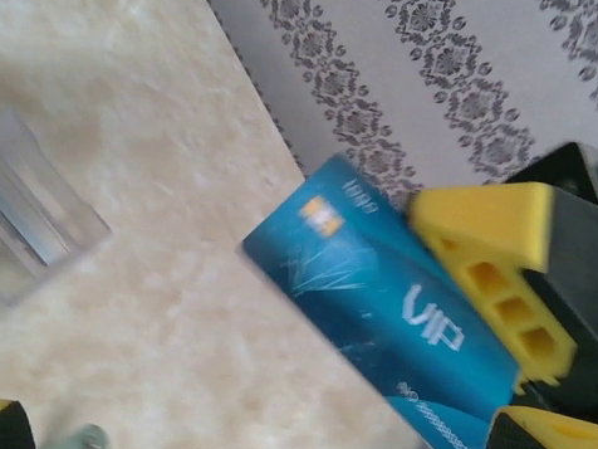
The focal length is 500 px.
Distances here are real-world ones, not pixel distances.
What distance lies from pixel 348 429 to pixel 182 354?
0.213 metres

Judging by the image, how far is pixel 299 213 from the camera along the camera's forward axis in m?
0.137

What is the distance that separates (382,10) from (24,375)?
0.553 meters

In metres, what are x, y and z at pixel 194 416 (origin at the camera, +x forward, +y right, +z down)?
(0.366, -0.080, 0.147)

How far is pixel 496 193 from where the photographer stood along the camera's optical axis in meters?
0.155

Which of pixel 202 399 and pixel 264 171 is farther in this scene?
pixel 264 171

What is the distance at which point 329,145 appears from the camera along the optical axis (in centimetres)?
69.1

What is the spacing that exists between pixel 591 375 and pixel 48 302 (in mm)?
304

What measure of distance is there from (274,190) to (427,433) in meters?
0.465

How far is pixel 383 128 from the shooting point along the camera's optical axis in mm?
653

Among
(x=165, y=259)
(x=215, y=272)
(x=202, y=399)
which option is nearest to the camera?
(x=202, y=399)

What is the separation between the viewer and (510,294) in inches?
5.65

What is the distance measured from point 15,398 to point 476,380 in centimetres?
26.4

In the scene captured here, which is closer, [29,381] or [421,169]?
[29,381]

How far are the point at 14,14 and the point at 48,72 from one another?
2.22 inches

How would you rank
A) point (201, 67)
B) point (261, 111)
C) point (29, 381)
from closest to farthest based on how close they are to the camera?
1. point (29, 381)
2. point (201, 67)
3. point (261, 111)

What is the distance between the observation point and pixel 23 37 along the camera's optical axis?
39.4cm

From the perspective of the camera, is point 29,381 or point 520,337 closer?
point 520,337

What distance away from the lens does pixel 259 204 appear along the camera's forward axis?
54.7cm

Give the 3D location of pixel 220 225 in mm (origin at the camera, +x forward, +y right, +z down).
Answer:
(483, -78, 1)

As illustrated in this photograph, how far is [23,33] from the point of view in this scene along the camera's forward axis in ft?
1.297

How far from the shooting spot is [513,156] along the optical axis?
591 mm

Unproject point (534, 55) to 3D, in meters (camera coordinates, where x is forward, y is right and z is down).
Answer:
(0.558, 0.250, -0.179)
